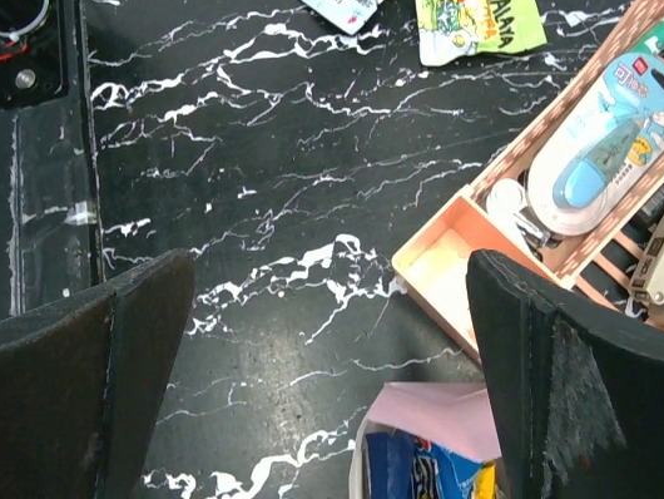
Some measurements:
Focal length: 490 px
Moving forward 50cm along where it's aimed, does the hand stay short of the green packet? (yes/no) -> No.
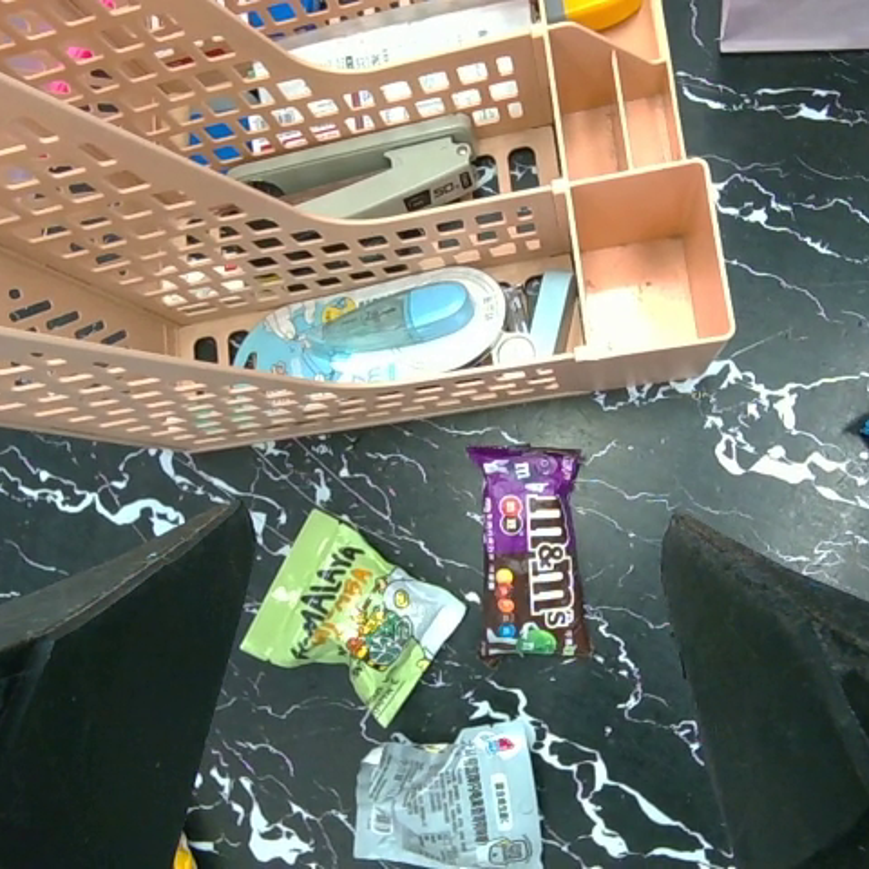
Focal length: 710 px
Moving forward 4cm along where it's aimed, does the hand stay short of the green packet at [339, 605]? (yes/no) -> Yes.
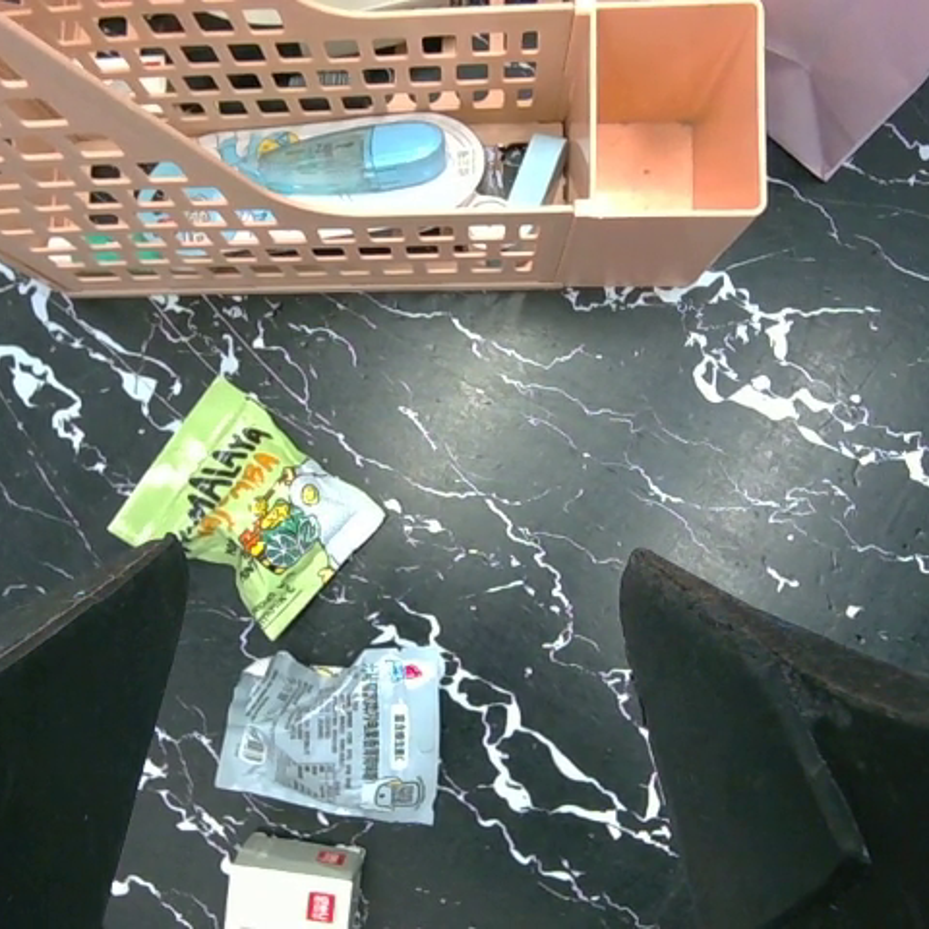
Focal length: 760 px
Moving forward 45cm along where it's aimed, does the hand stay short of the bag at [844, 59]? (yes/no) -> No.
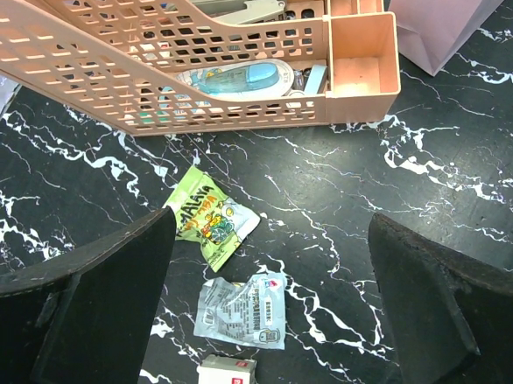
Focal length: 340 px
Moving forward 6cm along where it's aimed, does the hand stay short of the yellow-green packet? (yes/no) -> Yes.
